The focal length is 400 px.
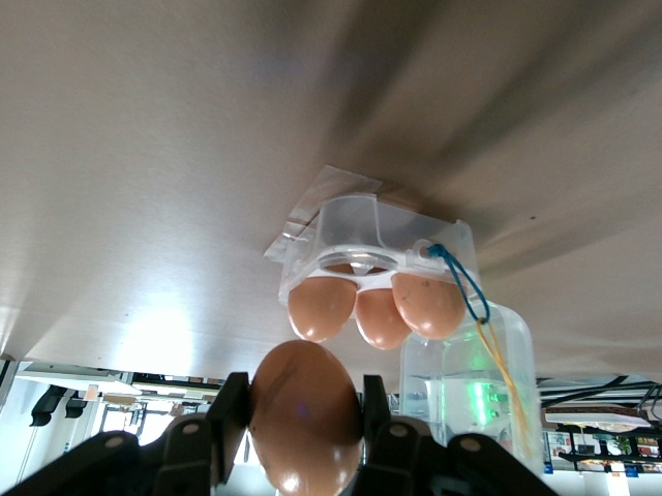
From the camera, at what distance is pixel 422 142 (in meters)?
0.166

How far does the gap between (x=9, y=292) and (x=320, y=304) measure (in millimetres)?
421

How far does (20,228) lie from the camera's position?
0.278 metres

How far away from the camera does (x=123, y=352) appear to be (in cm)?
85.6

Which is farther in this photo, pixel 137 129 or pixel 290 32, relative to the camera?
pixel 137 129

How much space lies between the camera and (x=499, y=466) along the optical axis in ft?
0.322

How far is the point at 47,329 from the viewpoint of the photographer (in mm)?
645

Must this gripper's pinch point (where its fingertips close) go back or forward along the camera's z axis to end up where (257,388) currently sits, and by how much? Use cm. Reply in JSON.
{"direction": "back", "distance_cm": 2.1}

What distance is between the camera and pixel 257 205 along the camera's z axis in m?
0.223

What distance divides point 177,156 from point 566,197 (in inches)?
7.44

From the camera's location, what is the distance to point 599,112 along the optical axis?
144 mm

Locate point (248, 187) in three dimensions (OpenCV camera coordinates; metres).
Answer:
(-0.044, -0.032, 0.208)

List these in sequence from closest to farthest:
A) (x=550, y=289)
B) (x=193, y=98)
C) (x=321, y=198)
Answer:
1. (x=193, y=98)
2. (x=321, y=198)
3. (x=550, y=289)

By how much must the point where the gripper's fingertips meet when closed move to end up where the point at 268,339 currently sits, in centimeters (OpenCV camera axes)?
(-8.5, 7.3, 42.6)

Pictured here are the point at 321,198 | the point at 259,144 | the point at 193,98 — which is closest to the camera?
the point at 193,98

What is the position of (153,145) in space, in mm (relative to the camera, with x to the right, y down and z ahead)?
(-81, -47, 180)

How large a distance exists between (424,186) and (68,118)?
0.527 ft

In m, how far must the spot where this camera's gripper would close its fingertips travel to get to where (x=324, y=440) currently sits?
0.034

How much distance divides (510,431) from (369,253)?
11.4 cm

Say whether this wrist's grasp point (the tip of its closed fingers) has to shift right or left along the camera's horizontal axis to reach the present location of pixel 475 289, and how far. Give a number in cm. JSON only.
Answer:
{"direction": "right", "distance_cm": 8.2}

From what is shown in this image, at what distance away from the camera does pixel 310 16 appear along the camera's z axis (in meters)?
0.118

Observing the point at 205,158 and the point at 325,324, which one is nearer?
the point at 205,158

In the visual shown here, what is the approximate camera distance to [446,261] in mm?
203

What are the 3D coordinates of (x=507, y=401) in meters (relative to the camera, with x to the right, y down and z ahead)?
(0.089, 0.078, 0.204)

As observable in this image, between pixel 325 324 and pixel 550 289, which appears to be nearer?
pixel 325 324

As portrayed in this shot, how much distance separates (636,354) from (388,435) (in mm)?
566

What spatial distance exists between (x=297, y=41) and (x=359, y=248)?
95 mm
